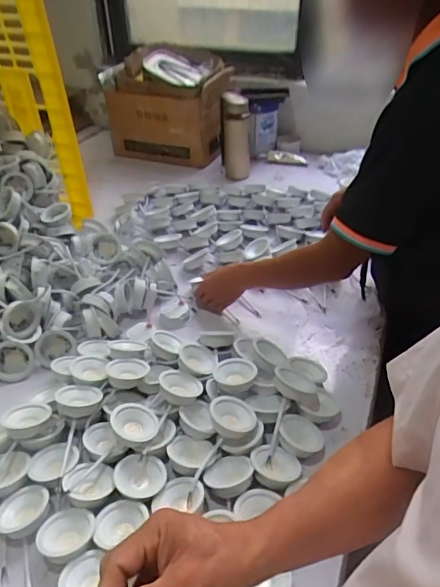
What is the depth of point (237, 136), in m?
1.45
